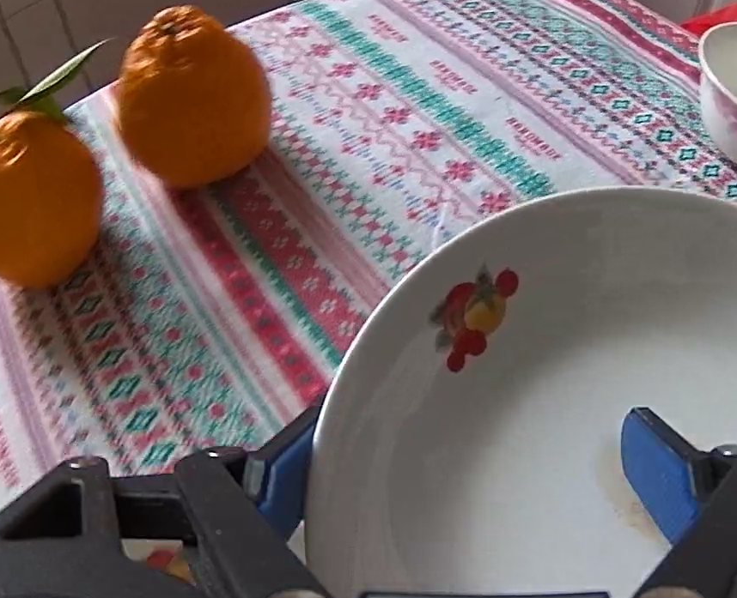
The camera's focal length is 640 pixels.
In camera coordinates, the surface at x=478, y=567 has a depth of 5 inches.
The distance between the lens and the surface at x=514, y=3 is 17 inches.
From the lens, the surface at x=665, y=178 is about 12 inches away.
